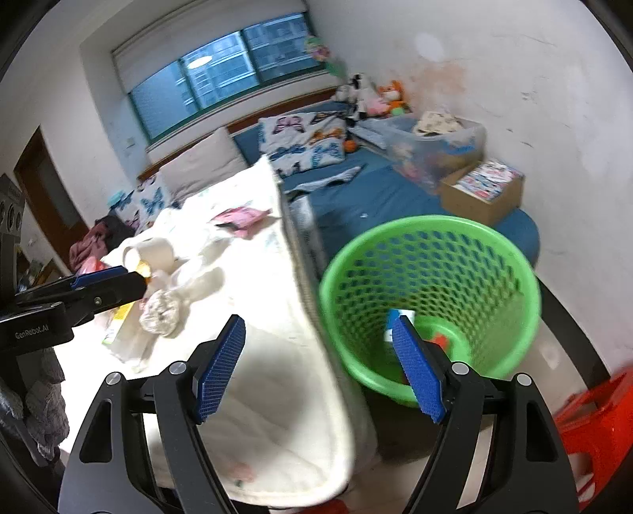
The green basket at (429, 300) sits 42.5 centimetres from the camera.
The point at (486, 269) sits 29.8 centimetres from the camera.
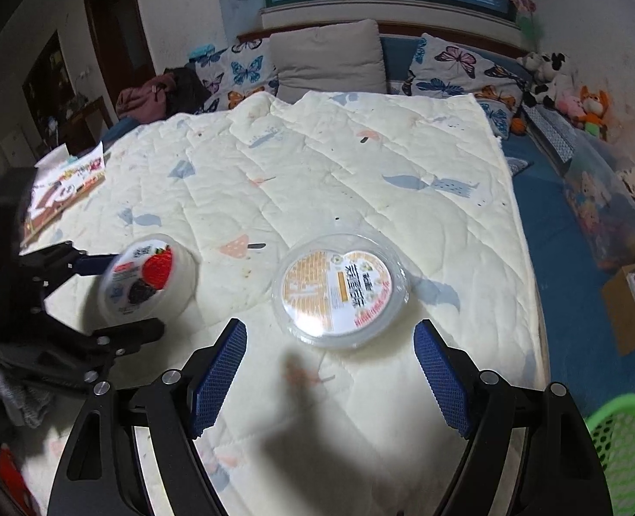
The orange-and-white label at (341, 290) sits 13.5 centimetres from the camera.
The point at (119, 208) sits 27.9 centimetres from the camera.
